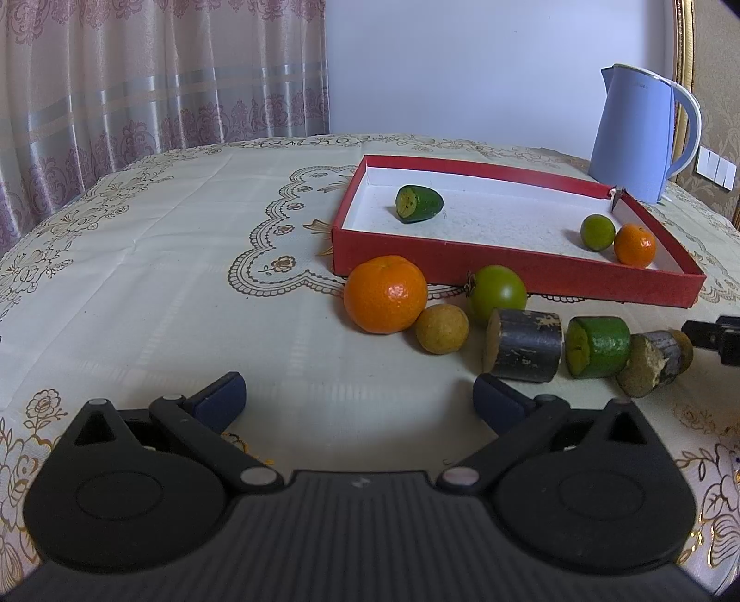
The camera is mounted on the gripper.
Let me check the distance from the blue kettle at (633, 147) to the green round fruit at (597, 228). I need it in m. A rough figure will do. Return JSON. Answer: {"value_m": 0.33}
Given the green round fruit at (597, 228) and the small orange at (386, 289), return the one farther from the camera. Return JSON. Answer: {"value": "green round fruit"}
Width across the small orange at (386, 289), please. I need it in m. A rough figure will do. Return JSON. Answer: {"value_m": 0.04}
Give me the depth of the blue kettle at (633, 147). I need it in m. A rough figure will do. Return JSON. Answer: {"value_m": 0.39}
